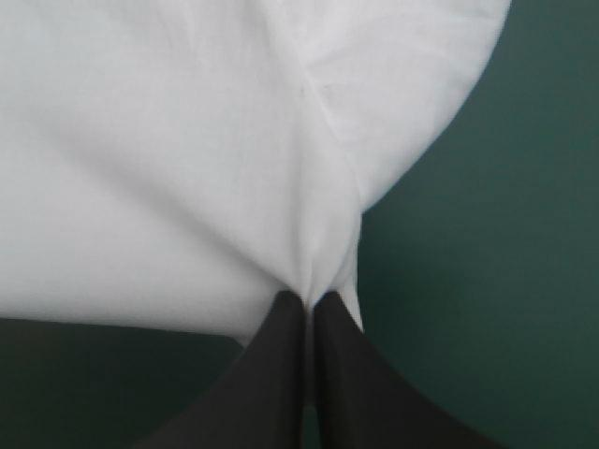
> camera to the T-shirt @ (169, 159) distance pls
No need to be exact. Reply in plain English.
Its depth is about 17 centimetres.
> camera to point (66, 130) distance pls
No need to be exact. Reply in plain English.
Its depth is about 18 centimetres.
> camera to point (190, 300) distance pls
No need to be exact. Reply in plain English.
Its depth is about 16 centimetres.
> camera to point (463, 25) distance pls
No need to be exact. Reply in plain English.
Its depth is about 19 centimetres.
